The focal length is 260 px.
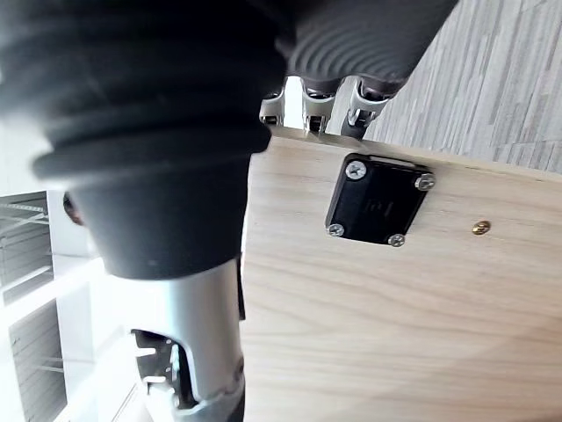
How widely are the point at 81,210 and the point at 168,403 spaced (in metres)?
0.063

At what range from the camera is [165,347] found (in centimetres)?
7.7

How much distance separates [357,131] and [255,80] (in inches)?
4.32

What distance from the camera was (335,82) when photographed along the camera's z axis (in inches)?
4.24

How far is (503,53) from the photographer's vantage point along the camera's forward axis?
0.968 meters

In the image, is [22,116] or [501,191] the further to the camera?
[501,191]

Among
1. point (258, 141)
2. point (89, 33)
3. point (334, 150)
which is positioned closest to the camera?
point (89, 33)

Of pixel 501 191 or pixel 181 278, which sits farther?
pixel 501 191

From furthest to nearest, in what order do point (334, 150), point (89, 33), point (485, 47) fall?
point (485, 47) → point (334, 150) → point (89, 33)

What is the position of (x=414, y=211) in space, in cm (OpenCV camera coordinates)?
(8.0, -0.5, 14.9)

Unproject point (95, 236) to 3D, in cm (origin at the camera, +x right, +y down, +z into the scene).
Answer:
(-4.8, 0.4, 7.1)

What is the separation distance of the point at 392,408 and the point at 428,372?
62 millimetres

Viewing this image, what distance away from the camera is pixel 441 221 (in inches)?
6.39

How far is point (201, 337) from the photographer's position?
0.078 meters

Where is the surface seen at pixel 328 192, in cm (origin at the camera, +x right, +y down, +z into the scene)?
(3.3, -1.7, 15.4)

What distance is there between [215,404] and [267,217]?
0.340 feet

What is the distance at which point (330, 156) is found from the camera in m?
0.146

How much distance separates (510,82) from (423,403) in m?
1.191

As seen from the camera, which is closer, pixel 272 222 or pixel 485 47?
pixel 272 222

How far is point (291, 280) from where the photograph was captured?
188 mm

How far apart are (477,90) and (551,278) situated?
1261 mm

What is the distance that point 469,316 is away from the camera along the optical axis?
0.202 metres

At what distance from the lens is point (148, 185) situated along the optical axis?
2.40 inches
